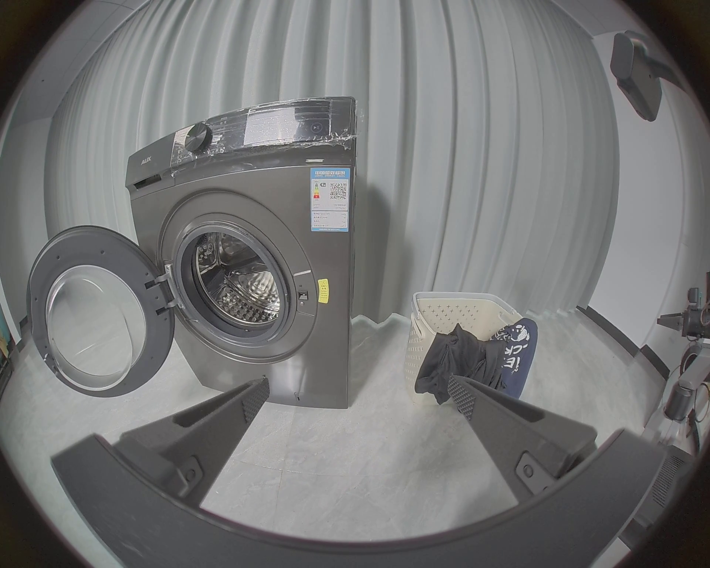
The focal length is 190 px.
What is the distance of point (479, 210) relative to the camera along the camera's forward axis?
0.813 m

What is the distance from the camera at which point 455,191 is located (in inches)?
32.04

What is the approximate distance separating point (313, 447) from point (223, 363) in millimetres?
384

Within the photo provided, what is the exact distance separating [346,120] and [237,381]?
76.1cm

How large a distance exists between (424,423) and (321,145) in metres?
0.813

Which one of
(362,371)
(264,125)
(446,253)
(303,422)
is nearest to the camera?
(264,125)

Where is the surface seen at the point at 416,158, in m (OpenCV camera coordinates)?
(0.287, -0.586, 0.771)

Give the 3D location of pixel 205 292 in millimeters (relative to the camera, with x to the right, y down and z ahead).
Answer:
(-444, 26, 487)

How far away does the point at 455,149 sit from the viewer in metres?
0.719

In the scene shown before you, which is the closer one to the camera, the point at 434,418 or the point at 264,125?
the point at 264,125

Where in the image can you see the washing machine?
(252, 259)

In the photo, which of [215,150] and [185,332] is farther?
[185,332]

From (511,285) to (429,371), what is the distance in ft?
3.026

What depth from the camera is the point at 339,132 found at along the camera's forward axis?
25.3cm

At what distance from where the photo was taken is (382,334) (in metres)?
0.988

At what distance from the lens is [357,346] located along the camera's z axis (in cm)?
90.8

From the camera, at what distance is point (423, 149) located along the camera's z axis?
28.97 inches

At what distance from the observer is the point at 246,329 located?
520 millimetres
